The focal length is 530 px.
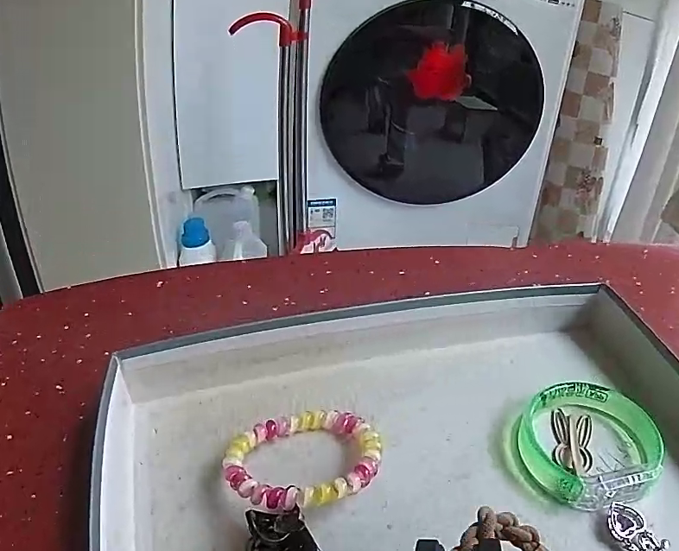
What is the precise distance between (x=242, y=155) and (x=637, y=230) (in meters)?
0.948

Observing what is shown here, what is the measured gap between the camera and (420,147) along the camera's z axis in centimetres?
118.2

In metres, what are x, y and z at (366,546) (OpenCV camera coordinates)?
(0.008, 0.108, 0.195)

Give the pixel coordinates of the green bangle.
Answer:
(587, 446)

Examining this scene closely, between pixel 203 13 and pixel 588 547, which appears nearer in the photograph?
pixel 588 547

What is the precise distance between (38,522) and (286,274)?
0.230m

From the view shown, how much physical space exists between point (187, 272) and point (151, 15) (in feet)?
1.994

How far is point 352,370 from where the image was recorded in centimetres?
28.5

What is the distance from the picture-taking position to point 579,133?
1.242 m

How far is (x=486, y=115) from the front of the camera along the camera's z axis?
115.2 centimetres

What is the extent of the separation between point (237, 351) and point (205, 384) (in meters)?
0.026

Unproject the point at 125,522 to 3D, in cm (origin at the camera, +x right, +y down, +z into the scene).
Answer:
(-9.8, 9.7, 20.1)

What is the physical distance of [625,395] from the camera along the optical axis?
0.265 meters

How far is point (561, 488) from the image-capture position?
20.4cm

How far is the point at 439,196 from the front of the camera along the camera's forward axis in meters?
1.249

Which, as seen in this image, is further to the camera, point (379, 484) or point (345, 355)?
point (345, 355)

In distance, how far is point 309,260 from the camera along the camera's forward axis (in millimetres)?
392

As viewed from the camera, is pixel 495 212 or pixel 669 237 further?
pixel 495 212
